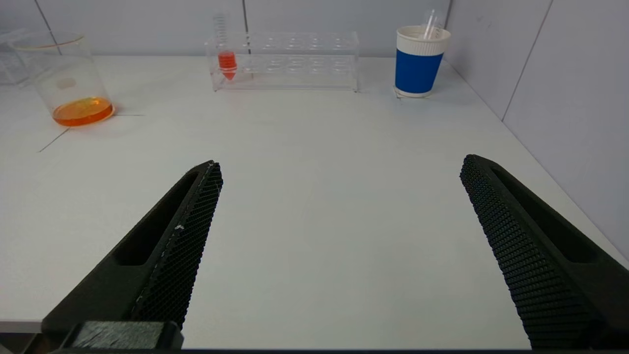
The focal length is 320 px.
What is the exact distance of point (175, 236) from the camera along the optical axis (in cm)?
8.8

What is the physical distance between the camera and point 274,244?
0.904 feet

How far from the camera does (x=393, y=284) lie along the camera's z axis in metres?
0.245

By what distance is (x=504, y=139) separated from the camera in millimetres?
413

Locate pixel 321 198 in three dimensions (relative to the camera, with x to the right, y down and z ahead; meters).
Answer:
(0.005, 0.018, 0.321)

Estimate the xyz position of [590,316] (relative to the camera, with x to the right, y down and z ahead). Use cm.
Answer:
(5.5, 2.7, 6.4)

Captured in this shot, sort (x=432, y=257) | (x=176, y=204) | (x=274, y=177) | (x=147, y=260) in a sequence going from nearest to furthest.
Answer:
(x=147, y=260), (x=176, y=204), (x=432, y=257), (x=274, y=177)

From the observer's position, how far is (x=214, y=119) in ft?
1.472

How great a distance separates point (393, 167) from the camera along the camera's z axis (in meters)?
0.363

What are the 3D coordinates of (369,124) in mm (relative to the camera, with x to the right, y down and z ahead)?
(71, -77, 438)

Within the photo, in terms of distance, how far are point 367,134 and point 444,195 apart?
0.447ft

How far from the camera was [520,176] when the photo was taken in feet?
1.161

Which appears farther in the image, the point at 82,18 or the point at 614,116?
the point at 82,18

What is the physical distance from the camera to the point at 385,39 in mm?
651

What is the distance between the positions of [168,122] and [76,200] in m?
0.166

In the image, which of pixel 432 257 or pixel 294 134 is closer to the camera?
pixel 432 257

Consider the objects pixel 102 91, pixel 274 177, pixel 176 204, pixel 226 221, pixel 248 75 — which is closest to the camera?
pixel 176 204

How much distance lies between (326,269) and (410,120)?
277 mm

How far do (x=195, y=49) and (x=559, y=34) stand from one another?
61.8 centimetres

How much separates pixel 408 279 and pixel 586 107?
0.248 metres

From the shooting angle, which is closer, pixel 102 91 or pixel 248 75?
pixel 102 91

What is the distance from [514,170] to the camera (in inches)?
14.23

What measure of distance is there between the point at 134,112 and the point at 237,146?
0.190m
